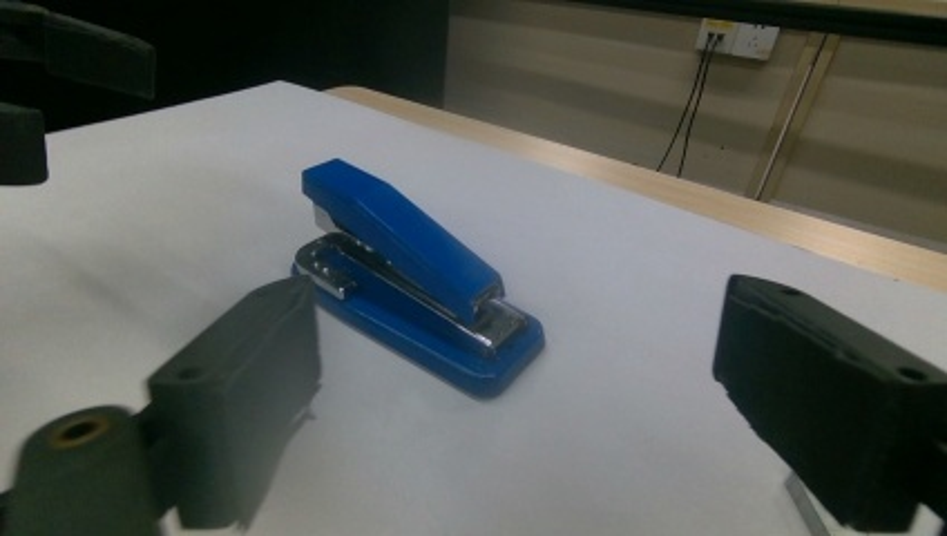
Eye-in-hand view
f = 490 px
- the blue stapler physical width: 5.9 cm
